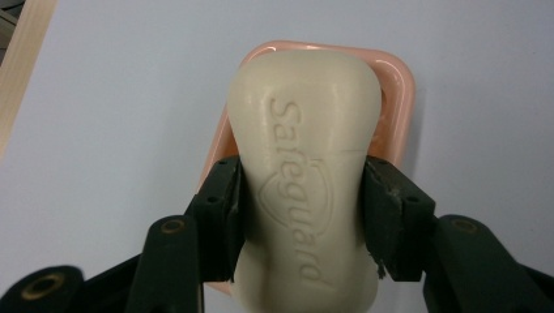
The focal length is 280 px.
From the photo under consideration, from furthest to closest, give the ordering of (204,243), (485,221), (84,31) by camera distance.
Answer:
(84,31)
(485,221)
(204,243)

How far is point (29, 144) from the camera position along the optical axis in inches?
9.33

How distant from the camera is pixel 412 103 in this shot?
119 mm

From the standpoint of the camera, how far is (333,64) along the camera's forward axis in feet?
0.27

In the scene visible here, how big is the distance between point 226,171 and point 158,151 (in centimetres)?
12.5

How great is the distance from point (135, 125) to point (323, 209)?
0.18 m

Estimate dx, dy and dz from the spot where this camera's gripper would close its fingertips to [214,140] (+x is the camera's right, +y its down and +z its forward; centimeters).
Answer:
(-4.1, -1.6, 3.0)

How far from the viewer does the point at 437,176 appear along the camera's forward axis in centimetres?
14.1

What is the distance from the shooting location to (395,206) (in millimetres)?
71

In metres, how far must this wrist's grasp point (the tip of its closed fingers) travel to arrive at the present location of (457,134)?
0.09

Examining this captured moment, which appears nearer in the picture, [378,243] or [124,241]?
[378,243]

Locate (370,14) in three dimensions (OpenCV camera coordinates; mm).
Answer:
(57, -87, 172)

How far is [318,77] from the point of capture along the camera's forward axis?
79mm

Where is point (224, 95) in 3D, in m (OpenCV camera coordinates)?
(-0.035, -0.041, 0.189)

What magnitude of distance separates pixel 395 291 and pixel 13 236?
0.27 metres

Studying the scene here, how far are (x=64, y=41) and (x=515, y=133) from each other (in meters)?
0.34

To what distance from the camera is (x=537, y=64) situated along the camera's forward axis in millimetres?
140

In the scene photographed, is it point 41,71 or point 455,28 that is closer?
point 455,28

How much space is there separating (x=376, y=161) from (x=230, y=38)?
15.0 centimetres

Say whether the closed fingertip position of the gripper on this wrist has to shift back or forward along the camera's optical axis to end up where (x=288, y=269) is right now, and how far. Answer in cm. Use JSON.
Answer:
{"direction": "back", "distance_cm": 3.1}

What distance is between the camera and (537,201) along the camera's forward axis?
5.00 inches

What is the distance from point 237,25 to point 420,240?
18.4 cm

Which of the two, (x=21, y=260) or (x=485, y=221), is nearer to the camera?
(x=485, y=221)

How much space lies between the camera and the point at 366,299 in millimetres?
87

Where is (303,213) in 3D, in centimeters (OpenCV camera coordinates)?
(0.8, 1.6, 8.1)

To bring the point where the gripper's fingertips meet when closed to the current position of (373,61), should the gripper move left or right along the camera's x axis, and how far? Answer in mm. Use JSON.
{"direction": "right", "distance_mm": 33}

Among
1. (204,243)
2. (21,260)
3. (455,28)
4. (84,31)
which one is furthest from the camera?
(84,31)
